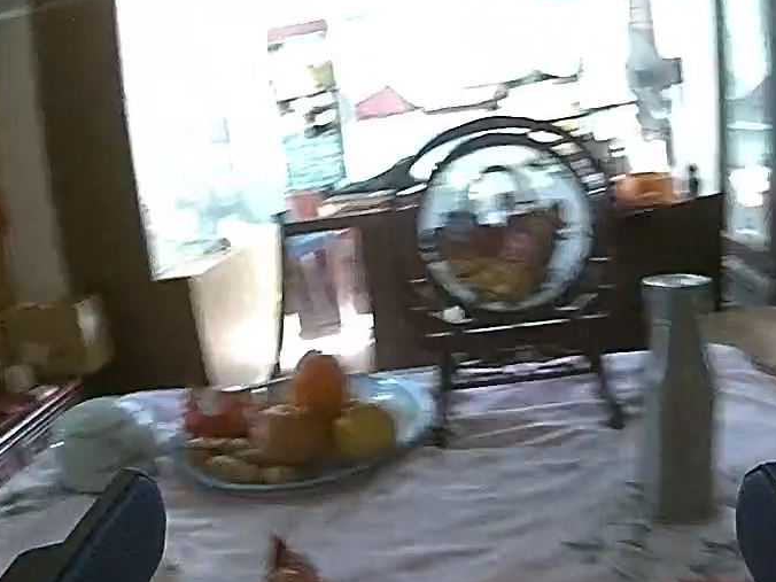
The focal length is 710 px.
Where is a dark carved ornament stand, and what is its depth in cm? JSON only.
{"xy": [505, 204], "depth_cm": 78.5}
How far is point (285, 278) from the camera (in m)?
3.525
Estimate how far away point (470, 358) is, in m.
0.815
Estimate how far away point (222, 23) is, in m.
3.447
